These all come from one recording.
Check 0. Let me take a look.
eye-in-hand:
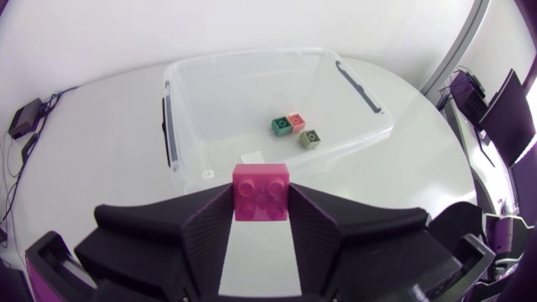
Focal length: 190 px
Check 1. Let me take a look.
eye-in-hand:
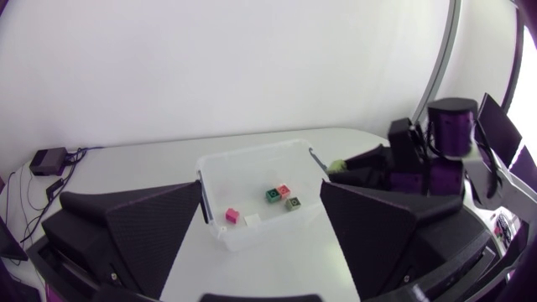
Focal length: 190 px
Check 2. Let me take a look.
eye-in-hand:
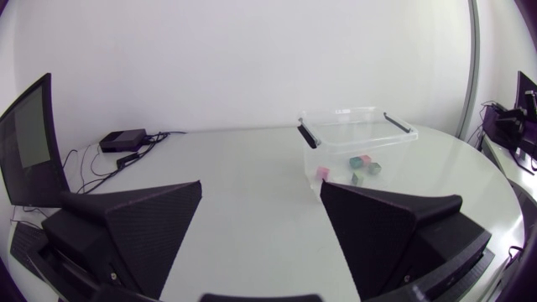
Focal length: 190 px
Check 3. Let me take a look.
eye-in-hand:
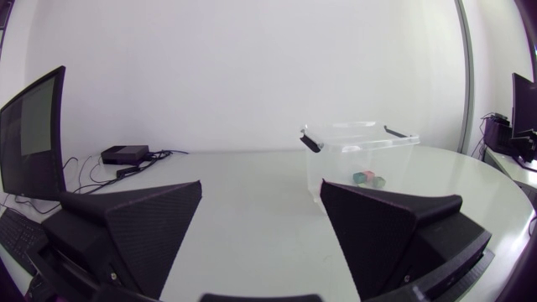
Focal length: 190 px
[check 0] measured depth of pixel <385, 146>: 422 mm
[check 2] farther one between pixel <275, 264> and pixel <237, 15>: pixel <237, 15>
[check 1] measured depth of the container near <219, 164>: 412 mm
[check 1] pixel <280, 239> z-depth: 435 mm
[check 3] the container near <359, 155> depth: 338 mm
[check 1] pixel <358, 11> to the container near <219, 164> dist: 731 mm
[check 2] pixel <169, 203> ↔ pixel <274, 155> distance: 562 mm
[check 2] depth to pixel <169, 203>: 70 mm
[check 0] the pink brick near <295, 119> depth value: 394 mm
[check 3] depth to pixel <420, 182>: 443 mm
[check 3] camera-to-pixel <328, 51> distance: 709 mm
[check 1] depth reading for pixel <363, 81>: 775 mm
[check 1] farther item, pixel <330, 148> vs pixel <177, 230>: pixel <330, 148>
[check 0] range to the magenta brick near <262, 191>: 101 mm
